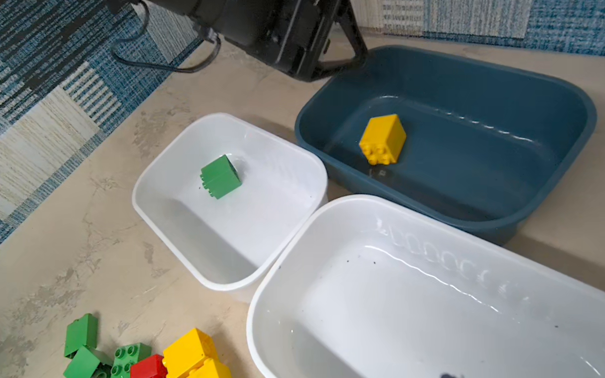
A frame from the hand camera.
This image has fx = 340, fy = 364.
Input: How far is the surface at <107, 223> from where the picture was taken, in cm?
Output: The surface at <107, 223> sits 50.2 centimetres from the camera.
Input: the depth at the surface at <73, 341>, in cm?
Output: From the lens, the surface at <73, 341> is about 37.2 centimetres away.
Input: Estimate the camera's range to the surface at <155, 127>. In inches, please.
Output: From where the picture was taken, the surface at <155, 127> is about 24.4 inches away.
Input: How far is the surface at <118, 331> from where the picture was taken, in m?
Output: The camera is separated from the surface at <118, 331> by 0.381 metres.
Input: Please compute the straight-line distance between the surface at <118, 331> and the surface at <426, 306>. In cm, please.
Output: From the surface at <118, 331> to the surface at <426, 306> it is 34.5 centimetres.
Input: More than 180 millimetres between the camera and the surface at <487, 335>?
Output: Yes
